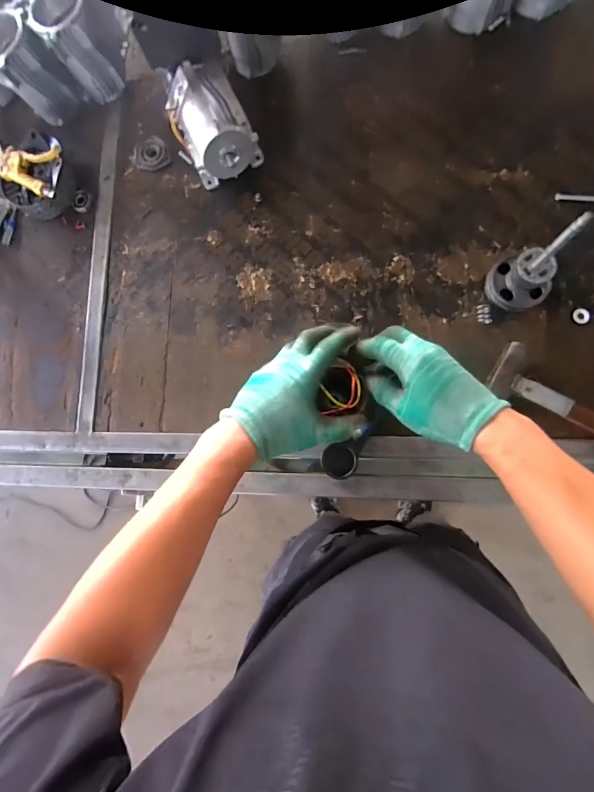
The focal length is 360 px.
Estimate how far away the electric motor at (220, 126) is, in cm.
63.3
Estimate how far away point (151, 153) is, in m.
0.703
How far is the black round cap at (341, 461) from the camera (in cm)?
55.1
